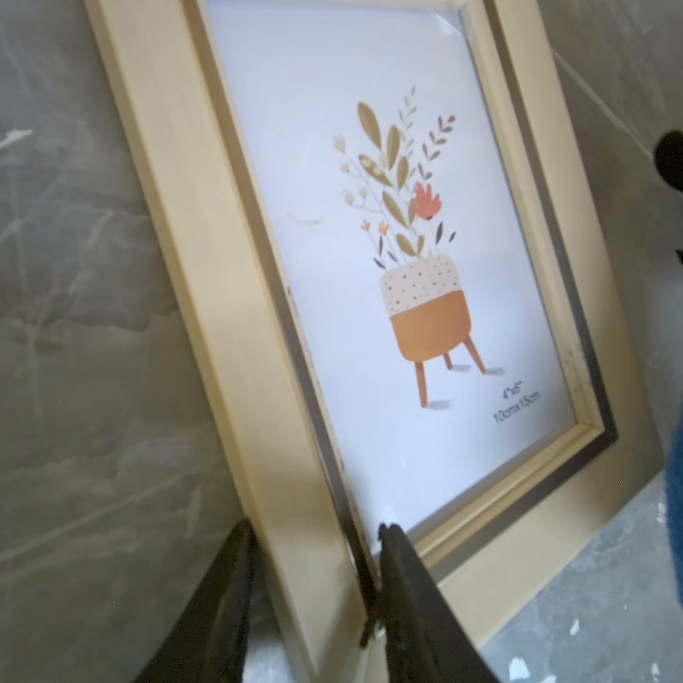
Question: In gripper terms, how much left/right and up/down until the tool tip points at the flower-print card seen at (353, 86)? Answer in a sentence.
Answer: Go 14 millimeters to the right and 98 millimeters up.

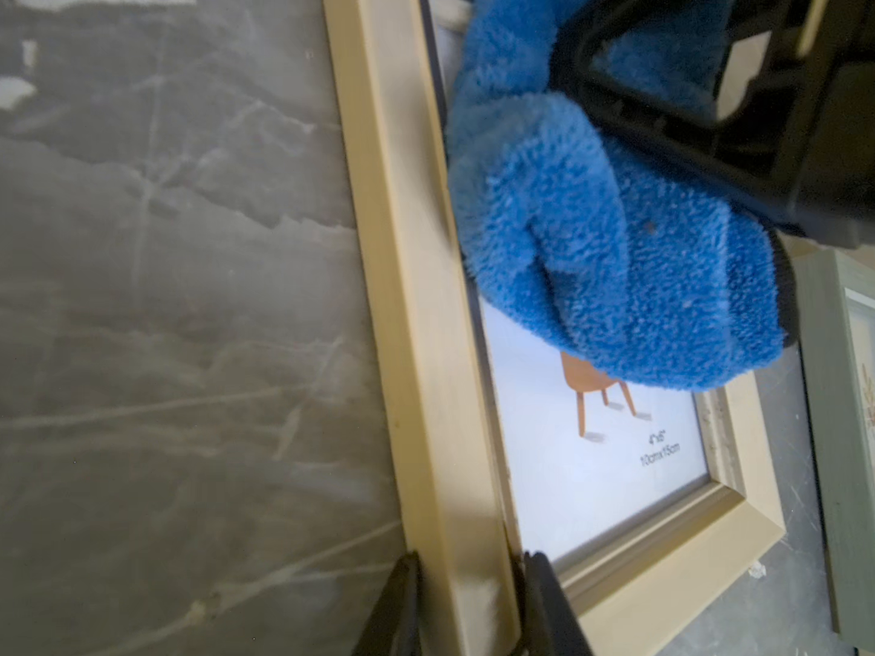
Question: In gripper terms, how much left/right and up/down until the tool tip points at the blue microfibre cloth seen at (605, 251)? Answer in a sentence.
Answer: Go 34 millimeters to the right and 65 millimeters up.

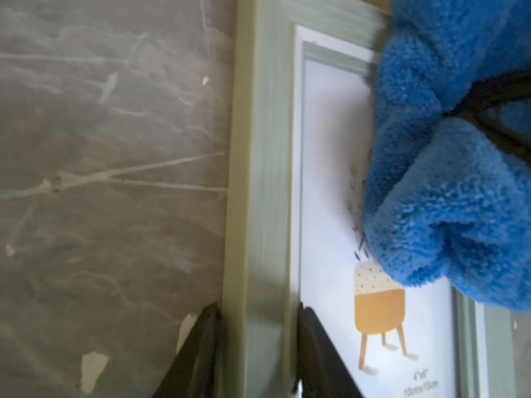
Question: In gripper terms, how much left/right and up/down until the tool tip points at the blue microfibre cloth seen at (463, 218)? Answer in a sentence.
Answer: Go 66 millimeters to the right and 37 millimeters up.

